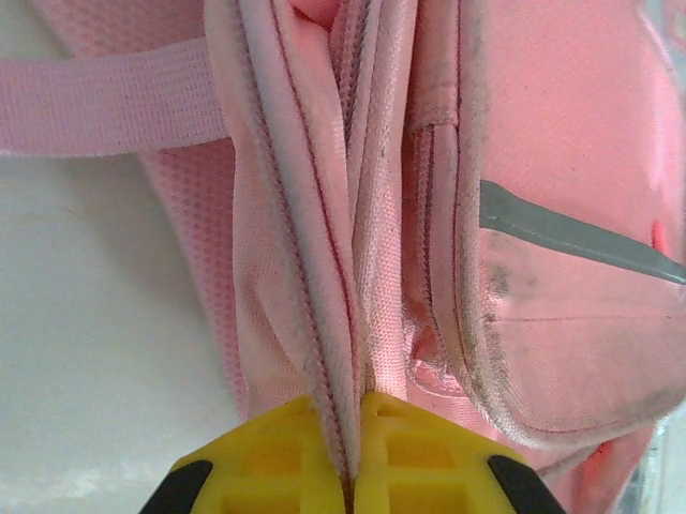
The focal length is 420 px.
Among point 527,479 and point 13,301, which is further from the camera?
point 13,301

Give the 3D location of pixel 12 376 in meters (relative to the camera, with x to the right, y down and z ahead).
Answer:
(-0.103, 0.038, 0.129)

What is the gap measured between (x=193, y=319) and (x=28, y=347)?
5.0cm

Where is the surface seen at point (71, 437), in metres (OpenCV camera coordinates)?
(-0.091, 0.061, 0.139)

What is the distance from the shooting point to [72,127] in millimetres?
121

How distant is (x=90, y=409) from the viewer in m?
0.142

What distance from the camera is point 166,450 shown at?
15.7 cm

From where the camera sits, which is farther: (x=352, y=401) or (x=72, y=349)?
(x=72, y=349)

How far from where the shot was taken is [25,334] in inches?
5.12

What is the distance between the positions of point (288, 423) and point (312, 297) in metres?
0.024

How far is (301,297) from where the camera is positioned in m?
0.070

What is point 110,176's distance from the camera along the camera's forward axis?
0.454ft

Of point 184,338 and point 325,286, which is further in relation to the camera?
point 184,338

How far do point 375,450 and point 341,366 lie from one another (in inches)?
0.55

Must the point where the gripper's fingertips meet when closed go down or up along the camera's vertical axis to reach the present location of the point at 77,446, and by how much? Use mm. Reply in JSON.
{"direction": "down", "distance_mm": 30}

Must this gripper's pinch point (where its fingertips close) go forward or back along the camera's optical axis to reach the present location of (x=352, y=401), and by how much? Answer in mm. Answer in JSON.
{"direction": "back", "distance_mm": 22}

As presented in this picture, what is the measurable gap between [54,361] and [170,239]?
53mm

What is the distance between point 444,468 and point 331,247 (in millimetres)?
40

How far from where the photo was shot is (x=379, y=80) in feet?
0.290

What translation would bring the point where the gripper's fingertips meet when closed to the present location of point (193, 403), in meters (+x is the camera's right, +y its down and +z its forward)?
(-0.059, 0.022, 0.066)

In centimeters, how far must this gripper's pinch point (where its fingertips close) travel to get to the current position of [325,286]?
3.7

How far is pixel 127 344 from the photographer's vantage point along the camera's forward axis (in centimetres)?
14.6

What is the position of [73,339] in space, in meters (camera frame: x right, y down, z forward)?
(-0.089, 0.028, 0.137)

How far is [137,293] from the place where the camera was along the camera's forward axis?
146 mm

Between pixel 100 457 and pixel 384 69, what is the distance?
0.155m
